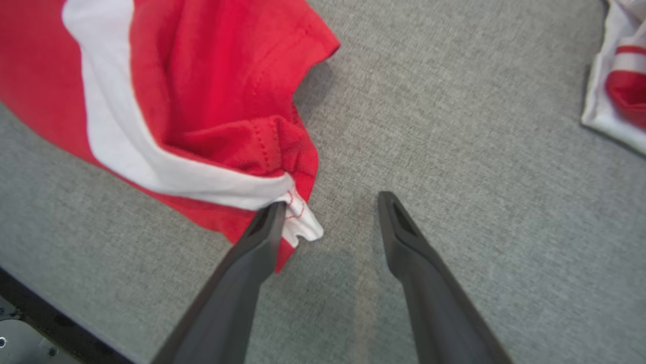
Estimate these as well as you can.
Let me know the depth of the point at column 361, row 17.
approximately 11 centimetres

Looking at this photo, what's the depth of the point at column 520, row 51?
approximately 11 centimetres

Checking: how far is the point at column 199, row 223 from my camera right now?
approximately 10 centimetres

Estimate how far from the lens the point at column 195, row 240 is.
approximately 11 centimetres

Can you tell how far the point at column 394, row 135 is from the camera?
approximately 11 centimetres

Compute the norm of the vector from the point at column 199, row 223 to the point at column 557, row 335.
approximately 14 centimetres

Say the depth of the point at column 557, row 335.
approximately 10 centimetres

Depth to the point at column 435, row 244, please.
approximately 10 centimetres

